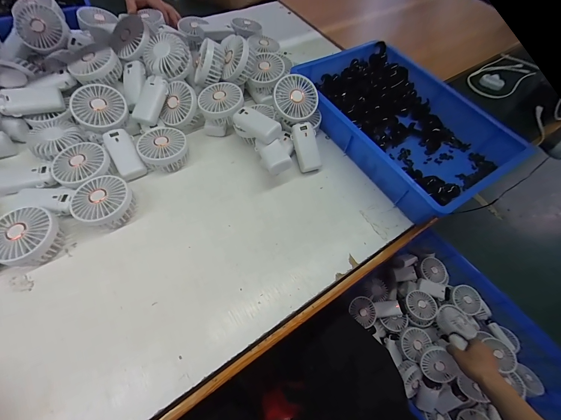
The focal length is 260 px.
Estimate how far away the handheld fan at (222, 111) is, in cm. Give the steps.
Edge pixels: (220, 82), (220, 136)
Real size ≈ 11.3 cm
Apparent size = 136 - 82 = 54 px
Depth = focal length * real size / apparent size = 260 * 11.3 / 54 = 54.4 cm
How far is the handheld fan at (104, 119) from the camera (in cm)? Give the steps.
Edge pixels: (77, 89), (146, 174)
Real size ≈ 20.4 cm
Apparent size = sqrt((146 - 77)^2 + (174 - 89)^2) = 109 px
Depth = focal length * real size / apparent size = 260 * 20.4 / 109 = 48.7 cm
